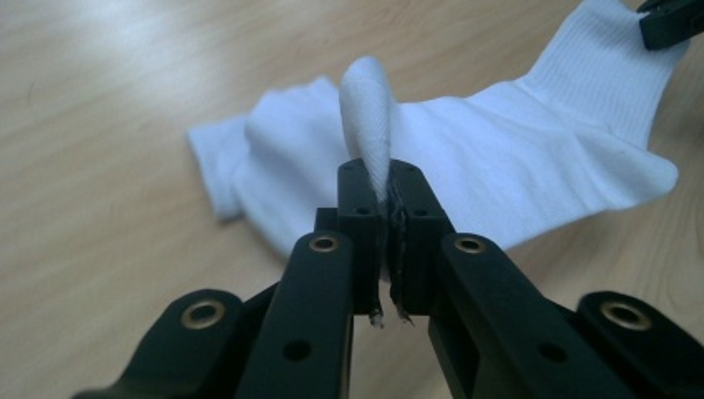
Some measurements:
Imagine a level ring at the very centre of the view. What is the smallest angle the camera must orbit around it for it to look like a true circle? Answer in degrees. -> Around 33°
